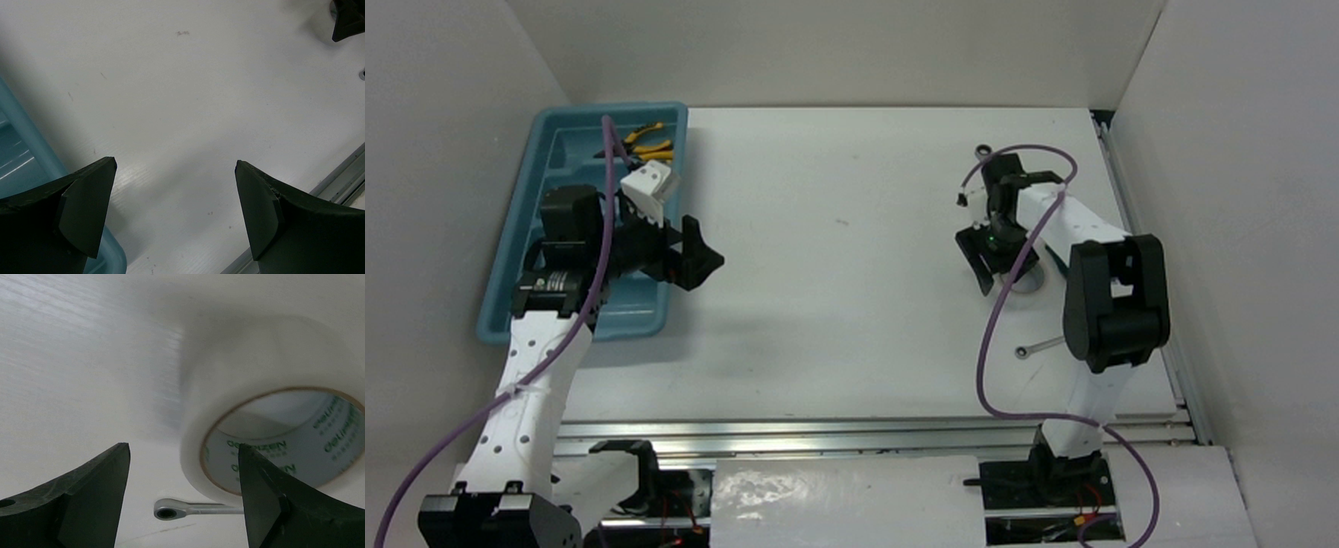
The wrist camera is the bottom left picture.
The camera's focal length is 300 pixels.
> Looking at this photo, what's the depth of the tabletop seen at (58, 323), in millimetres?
145mm
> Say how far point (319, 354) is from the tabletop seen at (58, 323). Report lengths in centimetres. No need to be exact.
12cm
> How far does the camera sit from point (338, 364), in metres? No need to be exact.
0.12m
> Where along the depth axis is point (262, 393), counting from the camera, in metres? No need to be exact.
0.12m
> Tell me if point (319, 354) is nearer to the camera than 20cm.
Yes
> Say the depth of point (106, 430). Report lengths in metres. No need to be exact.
0.19m
